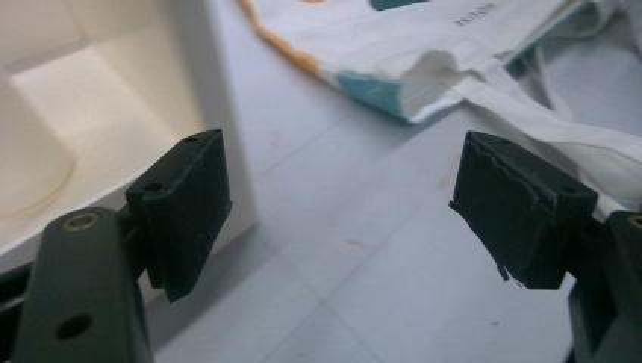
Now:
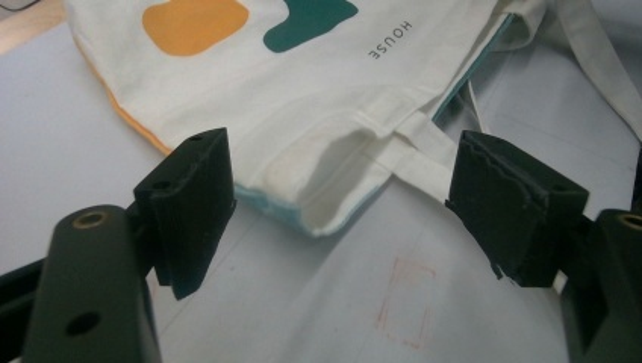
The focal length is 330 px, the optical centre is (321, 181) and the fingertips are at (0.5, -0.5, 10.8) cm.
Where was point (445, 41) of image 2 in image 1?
[523, 15]
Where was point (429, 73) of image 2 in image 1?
[505, 36]
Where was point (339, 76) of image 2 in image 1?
[429, 32]
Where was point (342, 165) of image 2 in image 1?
[425, 86]
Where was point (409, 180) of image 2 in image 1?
[478, 103]
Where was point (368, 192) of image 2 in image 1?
[444, 106]
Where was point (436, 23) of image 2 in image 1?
[517, 5]
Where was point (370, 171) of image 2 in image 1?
[446, 95]
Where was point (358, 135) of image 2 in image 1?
[440, 69]
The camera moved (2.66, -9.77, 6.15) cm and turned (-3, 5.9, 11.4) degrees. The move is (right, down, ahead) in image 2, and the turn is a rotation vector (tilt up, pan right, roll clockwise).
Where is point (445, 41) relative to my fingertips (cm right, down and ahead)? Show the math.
Same point in image 1: (523, 15)
Lens distortion: small
Without the rotation = (523, 15) rotated by (3, -5.9, -11.4) degrees = (448, -31)
Shift in y = -31 - 41 = -72 px
Pixels from centre = -31 - 181 = -212 px
Depth = (focal length * move down - pixels from centre * move ahead) / shift = (330 * (-9.77) - (-212) * 6.15) / (-72) = (-3224.1 - (-1303.8)) / (-72) = -1920.3 / (-72) = 26.7 cm
Right of the camera ≈ 10.2 cm
Down from the camera ≈ -11.5 cm
Offset = (right, down, depth) - fingertips = (10.2, -11.5, 26.7) - (0.5, -0.5, 10.8) = (9.7, -11.0, 15.9) cm
If I closed now, would that point be between the fingertips? no
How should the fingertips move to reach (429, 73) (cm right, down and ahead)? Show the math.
Same point in image 1: (505, 36)
Lens distortion: small
Without the rotation = (505, 36) rotated by (3, -5.9, -11.4) degrees = (435, -8)
Shift in y = -8 - 73 = -81 px
Pixels from centre = -8 - 181 = -189 px
Depth = (focal length * move down - pixels from centre * move ahead) / shift = (330 * (-9.77) - (-189) * 6.15) / (-81) = (-3224.1 - (-1162.35)) / (-81) = -2061.75 / (-81) = 25.5 cm
Right of the camera = (x - centre x) * depth / focal length = (429 - 321) * 25.5 / 330 = 8.3 cm
Down from the camera = (y - centre y) * depth / focal length = (73 - 181) * 25.5 / 330 = -8.3 cm
Offset = (right, down, depth) - fingertips = (8.3, -8.3, 25.5) - (0.5, -0.5, 10.8) = (7.8, -7.8, 14.7) cm
If I closed now, would that point be between the fingertips? no
